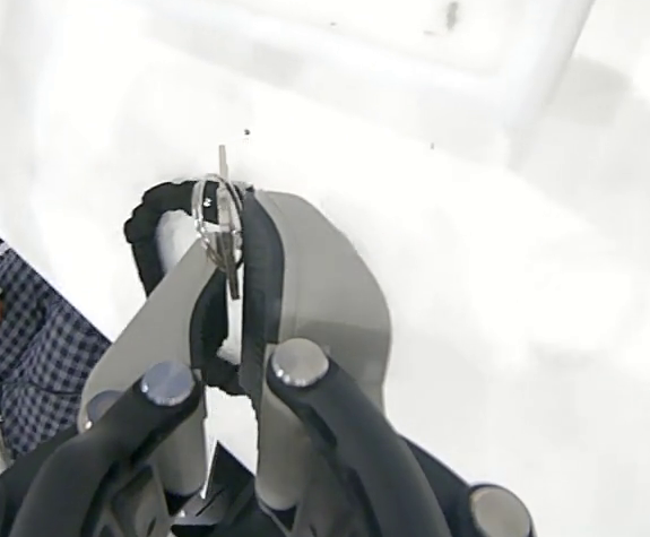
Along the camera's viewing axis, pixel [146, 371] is 8 cm out.
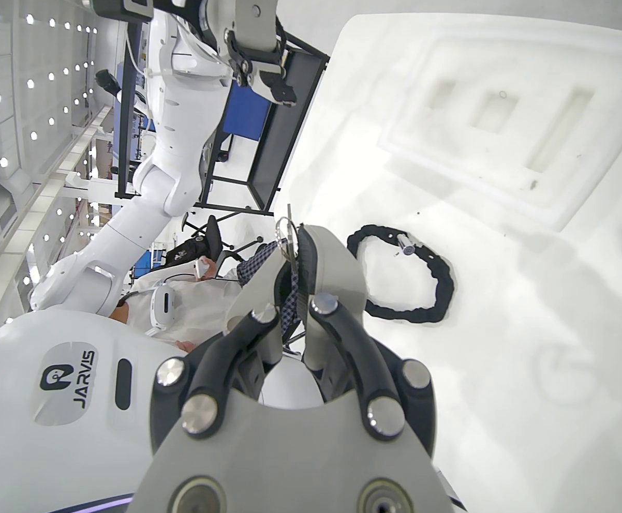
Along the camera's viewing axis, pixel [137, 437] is 28 cm out.
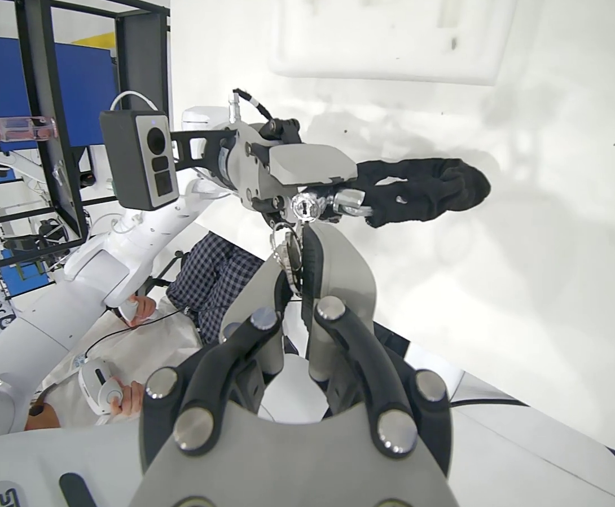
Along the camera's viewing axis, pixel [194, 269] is 89 cm out.
